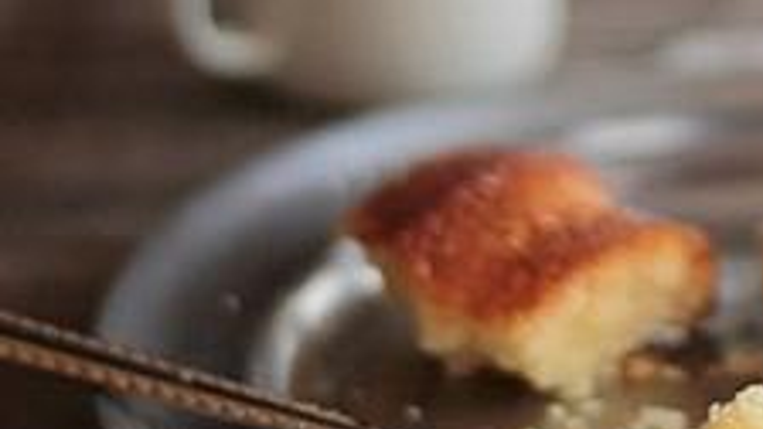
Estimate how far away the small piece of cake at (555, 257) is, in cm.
97.7
